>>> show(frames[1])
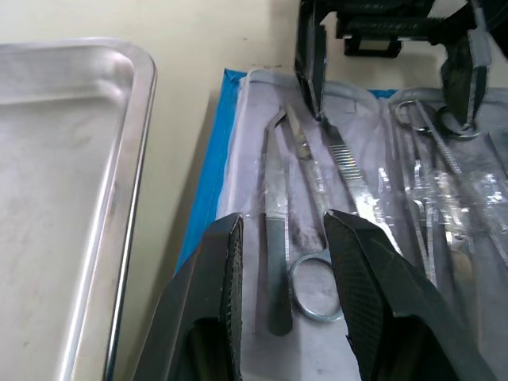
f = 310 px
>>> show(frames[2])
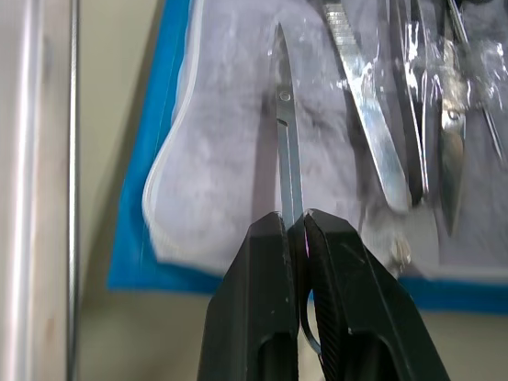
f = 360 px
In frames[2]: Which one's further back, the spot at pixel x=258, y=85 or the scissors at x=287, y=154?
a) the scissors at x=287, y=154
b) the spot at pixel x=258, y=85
b)
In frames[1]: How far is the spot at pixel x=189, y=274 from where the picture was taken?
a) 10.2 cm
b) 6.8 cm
b)
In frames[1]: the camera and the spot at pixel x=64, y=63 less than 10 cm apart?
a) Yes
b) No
b)
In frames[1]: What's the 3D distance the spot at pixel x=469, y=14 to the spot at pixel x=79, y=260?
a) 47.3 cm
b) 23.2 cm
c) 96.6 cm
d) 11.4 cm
b)
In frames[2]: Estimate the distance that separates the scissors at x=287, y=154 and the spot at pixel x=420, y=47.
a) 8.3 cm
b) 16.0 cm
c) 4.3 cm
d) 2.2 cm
a)
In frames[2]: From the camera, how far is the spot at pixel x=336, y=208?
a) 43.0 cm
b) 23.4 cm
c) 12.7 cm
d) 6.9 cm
c)
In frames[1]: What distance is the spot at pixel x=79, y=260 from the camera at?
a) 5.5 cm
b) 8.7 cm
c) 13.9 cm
c)
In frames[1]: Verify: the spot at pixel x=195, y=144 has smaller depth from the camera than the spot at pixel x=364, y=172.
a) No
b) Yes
a)
